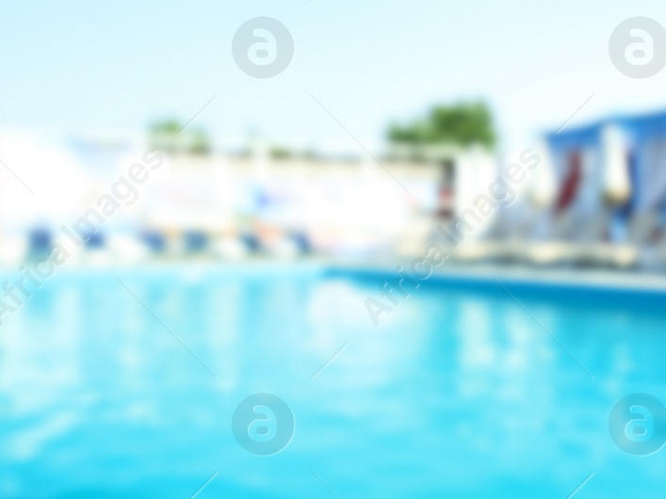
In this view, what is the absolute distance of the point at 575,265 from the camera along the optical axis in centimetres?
1319

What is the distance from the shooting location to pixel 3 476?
463 cm

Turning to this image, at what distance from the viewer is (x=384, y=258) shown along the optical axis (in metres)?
18.0

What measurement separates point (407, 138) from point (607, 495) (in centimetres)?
3537

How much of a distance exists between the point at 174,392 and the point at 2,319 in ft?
17.3

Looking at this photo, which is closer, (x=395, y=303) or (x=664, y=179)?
(x=395, y=303)

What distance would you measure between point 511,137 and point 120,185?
346 inches

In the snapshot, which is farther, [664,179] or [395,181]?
[395,181]

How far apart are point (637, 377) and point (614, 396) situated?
0.70 metres

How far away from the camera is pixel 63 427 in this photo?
18.3 feet

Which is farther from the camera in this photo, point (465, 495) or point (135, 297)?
point (135, 297)

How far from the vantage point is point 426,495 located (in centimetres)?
406

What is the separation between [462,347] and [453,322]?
1854 mm

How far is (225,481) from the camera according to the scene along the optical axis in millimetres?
4408

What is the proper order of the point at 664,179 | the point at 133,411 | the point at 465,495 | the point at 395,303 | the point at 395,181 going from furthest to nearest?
the point at 395,181, the point at 664,179, the point at 395,303, the point at 133,411, the point at 465,495

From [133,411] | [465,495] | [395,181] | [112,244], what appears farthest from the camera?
[395,181]

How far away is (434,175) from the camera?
24.1m

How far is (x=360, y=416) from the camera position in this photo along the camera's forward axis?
557 cm

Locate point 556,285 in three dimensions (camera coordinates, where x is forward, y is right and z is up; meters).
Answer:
(11.45, 3.07, -0.50)

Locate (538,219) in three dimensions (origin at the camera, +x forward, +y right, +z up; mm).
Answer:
(16615, 4087, 590)

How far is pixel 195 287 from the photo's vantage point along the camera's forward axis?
1592cm

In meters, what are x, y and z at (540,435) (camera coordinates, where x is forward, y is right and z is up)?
(4.91, 1.21, -1.09)

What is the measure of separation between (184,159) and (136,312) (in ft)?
32.6
